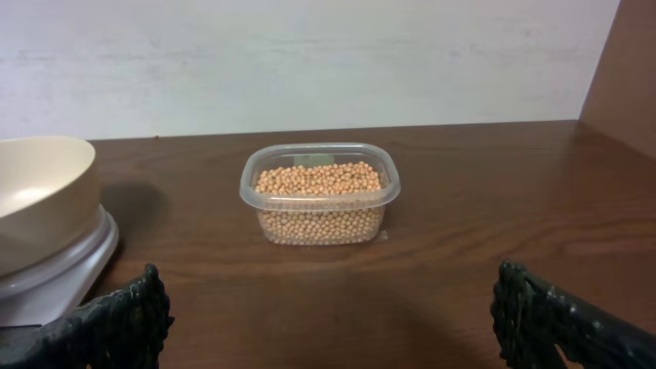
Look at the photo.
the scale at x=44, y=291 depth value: 10.8 inches
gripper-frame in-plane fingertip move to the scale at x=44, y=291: 9.3 inches left and 5.0 inches down
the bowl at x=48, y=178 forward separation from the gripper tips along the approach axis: 9.7 inches
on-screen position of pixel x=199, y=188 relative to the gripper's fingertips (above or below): Above
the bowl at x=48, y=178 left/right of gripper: Left
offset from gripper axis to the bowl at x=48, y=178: 11.7 inches left and 2.8 inches down
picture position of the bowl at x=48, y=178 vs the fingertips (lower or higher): Higher
